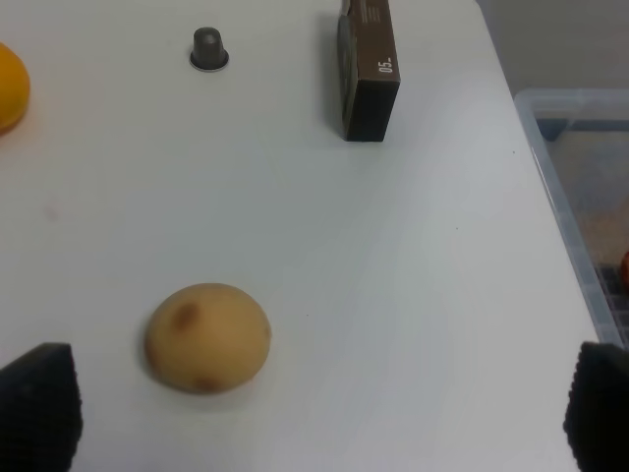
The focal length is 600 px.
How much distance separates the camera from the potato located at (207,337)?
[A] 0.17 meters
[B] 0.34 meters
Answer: B
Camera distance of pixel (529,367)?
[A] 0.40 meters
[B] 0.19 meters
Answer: A
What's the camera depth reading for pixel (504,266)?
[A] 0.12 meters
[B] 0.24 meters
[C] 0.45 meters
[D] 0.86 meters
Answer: C
